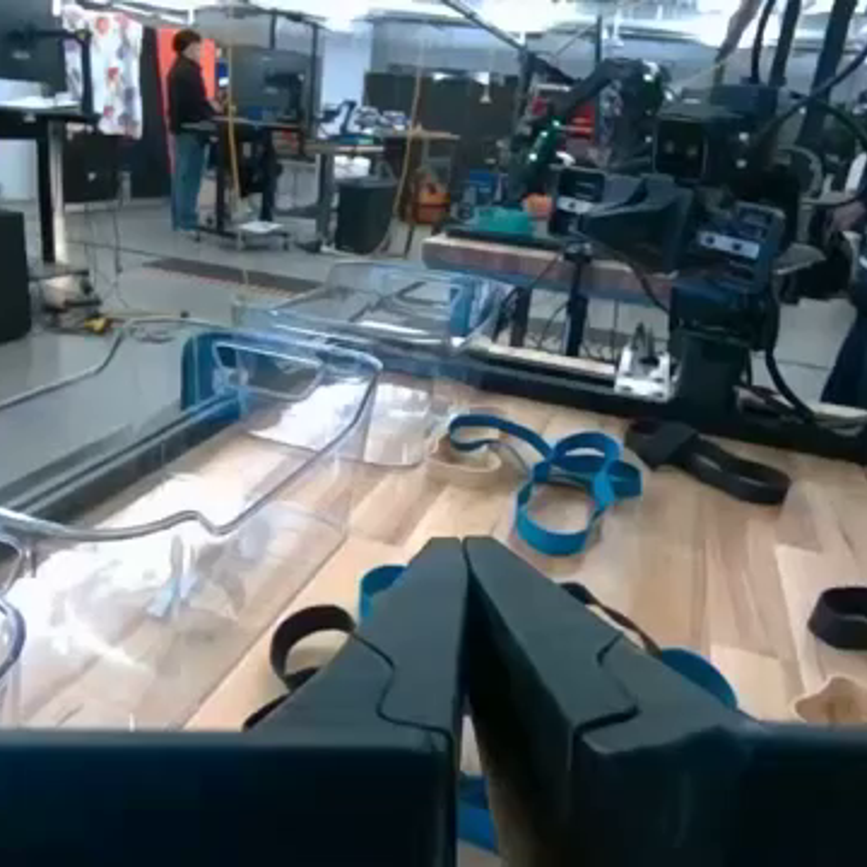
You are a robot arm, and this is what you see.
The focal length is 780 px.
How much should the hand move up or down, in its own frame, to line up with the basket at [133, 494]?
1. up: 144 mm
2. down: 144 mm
2.
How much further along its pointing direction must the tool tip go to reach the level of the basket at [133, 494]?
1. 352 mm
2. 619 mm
1.
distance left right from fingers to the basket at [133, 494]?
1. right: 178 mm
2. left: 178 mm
2.
